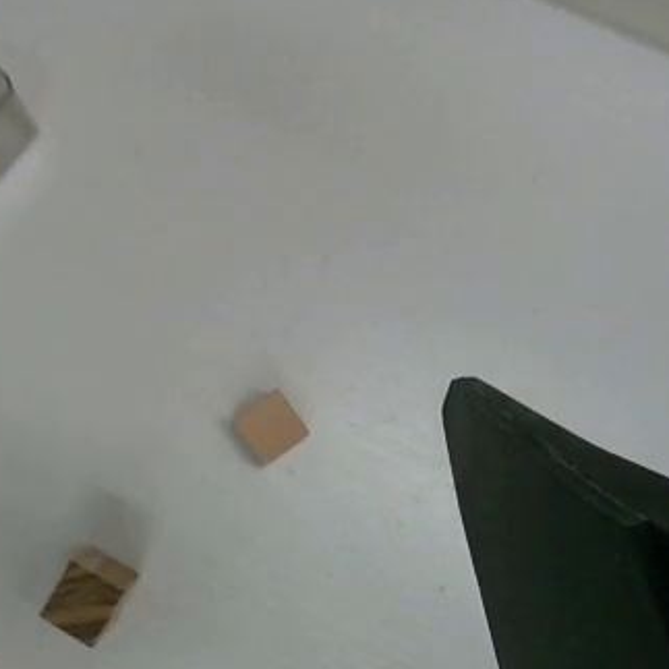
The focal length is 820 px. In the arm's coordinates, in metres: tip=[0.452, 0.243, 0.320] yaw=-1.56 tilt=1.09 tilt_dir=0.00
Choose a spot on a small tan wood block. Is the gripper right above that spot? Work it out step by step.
Small tan wood block: pixel (83, 603)
Going straight down, the gripper lands at: (226, 452)
Gap right in the picture ≈ -0.066 m
Gap up in the picture ≈ -0.069 m
Picture right, in the arm's axes = (cos(yaw), sin(yaw)) = (cos(-1.56), sin(-1.56)) = (0.011, -1.000)
Picture up, in the arm's axes = (-sin(yaw), cos(yaw)) = (1.000, 0.011)
Move = gap right * picture right + gap up * picture up = -0.066 * (0.011, -1.000) + (-0.069) * (1.000, 0.011) = (-0.070, 0.065) m
Goal = tip + move = (0.452, 0.243) + (-0.070, 0.065) = (0.382, 0.308) m
Length of the move = sqrt((-0.070)^2 + 0.065^2) = 0.096 m
Lined up (within 0.02 m)? 0.096 >= 0.02, so no
